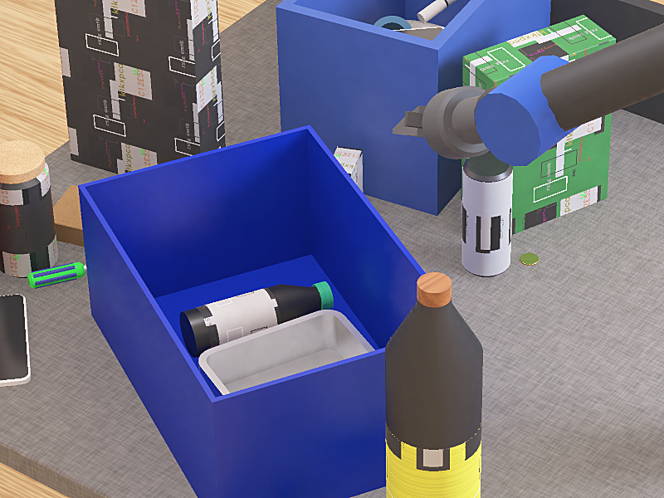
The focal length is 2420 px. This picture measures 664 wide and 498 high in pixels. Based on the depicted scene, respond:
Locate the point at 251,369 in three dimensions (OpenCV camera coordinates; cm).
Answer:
(-8.3, 12.4, 249.7)

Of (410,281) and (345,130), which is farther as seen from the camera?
(345,130)

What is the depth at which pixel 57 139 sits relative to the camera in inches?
165.84

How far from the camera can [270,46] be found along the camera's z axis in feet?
9.92

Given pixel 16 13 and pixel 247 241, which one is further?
pixel 16 13

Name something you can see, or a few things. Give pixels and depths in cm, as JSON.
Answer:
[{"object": "jar", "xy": [25, 210], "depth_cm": 259.2}, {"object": "screwdriver", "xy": [56, 275], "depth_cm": 263.1}]

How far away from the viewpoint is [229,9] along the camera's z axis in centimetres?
454.7

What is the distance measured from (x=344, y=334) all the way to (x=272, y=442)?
9.84 inches

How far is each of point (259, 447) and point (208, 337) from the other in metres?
0.26

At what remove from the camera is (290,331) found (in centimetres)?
249.5

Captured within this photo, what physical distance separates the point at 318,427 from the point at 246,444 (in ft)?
0.24

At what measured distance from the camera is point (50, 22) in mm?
4523

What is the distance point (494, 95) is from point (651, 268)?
0.53 metres

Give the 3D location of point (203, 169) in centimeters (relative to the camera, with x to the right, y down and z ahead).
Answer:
(-13.5, -8.3, 254.4)

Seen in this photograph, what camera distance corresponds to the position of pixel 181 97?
269.0cm

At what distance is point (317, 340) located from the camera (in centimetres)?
252.1

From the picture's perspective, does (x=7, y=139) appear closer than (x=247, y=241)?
No

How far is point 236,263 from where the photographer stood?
103.67 inches
